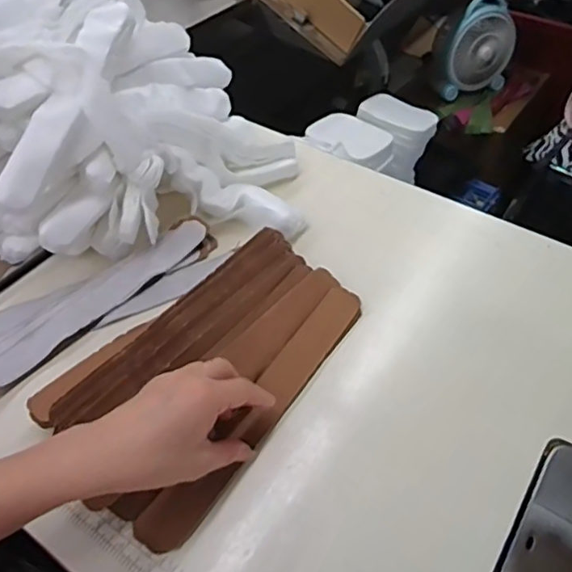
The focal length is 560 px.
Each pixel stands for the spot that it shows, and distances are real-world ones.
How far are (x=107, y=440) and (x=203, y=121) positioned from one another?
0.40 meters

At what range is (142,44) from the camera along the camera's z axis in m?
0.61

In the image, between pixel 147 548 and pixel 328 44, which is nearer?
pixel 147 548

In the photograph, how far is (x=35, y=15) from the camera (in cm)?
57.3

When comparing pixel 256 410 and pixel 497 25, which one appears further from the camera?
pixel 497 25

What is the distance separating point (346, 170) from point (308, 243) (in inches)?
5.92

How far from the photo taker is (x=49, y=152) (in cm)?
50.7

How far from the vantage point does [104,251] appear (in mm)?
591

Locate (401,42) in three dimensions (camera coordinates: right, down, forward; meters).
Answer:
(0.501, -1.060, 2.430)

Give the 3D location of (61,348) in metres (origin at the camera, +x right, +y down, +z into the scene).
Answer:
(-0.206, 0.058, 0.513)

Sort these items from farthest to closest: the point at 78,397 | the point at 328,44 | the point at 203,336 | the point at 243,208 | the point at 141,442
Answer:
the point at 328,44
the point at 243,208
the point at 203,336
the point at 78,397
the point at 141,442

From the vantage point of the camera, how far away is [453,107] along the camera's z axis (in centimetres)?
168.0

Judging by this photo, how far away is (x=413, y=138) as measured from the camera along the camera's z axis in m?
1.15

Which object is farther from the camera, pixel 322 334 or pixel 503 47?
pixel 503 47

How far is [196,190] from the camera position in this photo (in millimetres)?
618

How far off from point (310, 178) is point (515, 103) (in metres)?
1.24

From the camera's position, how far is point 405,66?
2147mm

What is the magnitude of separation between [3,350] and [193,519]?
242 millimetres

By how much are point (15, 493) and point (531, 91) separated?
1839mm

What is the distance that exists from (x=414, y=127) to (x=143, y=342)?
85.7 centimetres

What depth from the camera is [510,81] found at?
5.744 feet

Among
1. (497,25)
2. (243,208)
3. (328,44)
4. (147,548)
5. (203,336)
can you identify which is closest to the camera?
(147,548)

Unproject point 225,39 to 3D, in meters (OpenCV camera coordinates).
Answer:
(-0.242, -0.974, 2.206)
